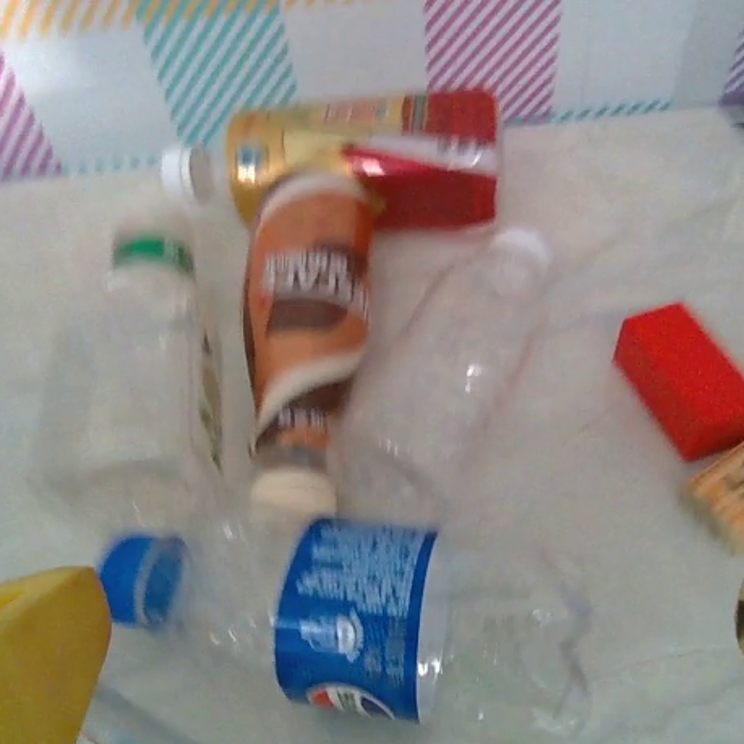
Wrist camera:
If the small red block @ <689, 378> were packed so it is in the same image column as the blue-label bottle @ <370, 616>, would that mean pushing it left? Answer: yes
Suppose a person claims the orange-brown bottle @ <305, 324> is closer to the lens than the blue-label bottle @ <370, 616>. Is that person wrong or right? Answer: wrong
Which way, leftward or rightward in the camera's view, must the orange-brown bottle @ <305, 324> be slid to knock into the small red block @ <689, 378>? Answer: rightward
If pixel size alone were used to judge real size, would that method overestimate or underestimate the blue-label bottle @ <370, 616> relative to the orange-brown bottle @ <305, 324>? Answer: overestimate
